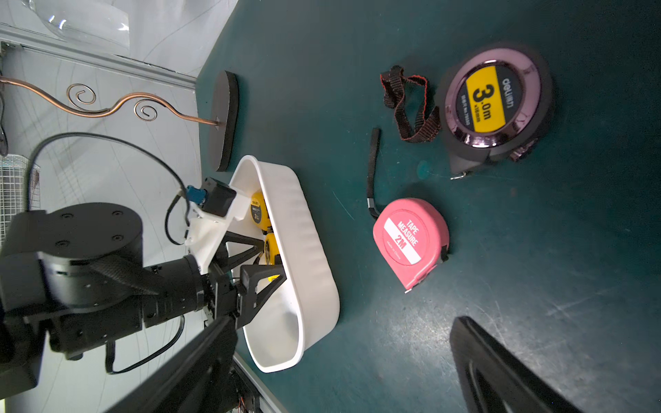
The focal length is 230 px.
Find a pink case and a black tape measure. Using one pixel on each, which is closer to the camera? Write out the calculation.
Pink case: at (411, 234), depth ≈ 18.6 cm
Black tape measure: at (494, 95), depth ≈ 13.2 cm
Compare the depths: 13.2 < 18.6
Closer to the camera: black tape measure
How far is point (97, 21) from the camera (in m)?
0.351
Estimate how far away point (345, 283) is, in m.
0.268
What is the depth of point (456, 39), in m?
0.179
